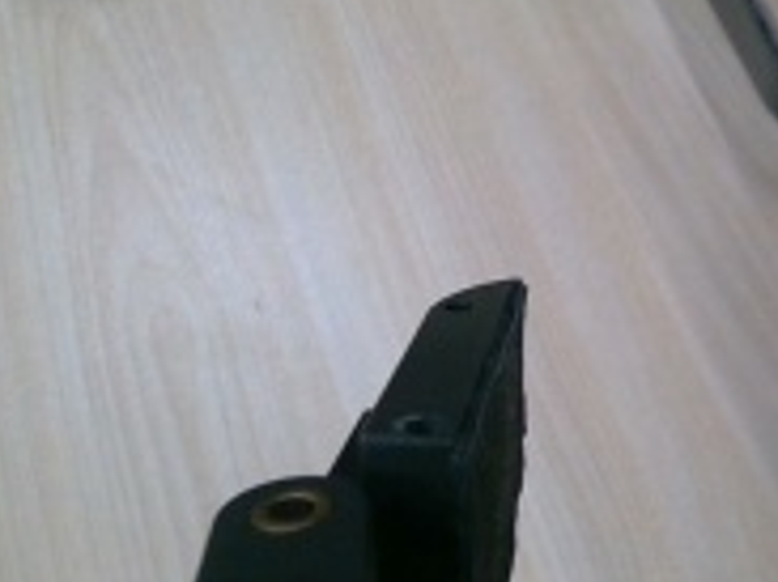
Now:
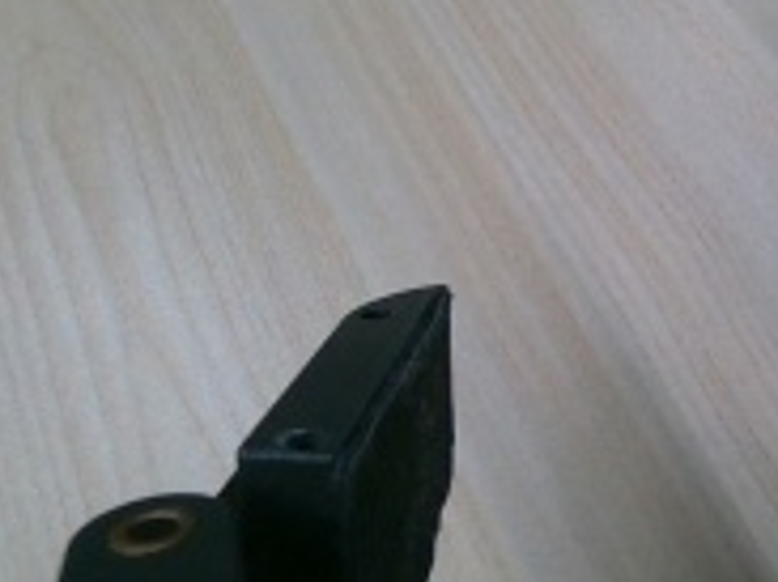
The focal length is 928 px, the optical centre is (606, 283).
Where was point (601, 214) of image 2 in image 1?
[558, 475]
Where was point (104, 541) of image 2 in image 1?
on the gripper
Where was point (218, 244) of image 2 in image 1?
[273, 457]
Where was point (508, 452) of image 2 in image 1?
out of view
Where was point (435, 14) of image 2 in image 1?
[451, 279]
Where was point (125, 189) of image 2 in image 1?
[205, 399]
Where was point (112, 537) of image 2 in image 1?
on the gripper
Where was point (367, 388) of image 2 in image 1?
on the gripper
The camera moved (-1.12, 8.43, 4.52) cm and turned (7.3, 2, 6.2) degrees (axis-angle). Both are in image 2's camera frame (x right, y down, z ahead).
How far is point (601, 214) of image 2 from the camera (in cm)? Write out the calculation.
Same point in image 1: (558, 475)
Lens distortion: small
Corrected for the turn = (558, 475) rotated by (-7.3, -2, -6.2) degrees = (552, 609)
Disparity in y = 609 - 214 = 395 px
Pixels from centre = 609 - 283 = 326 px
Depth = (focal length · move down - pixels from centre · move ahead) / disparity = (928 · 8.43 - 326 · 4.52) / 395 = (7823.04 - 1473.52) / 395 = 6349.52 / 395 = 16.1 cm
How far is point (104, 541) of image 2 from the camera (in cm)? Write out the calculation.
Same point in image 1: it moves with the camera, so can't triangulate
Depth ≈ 6.6 cm
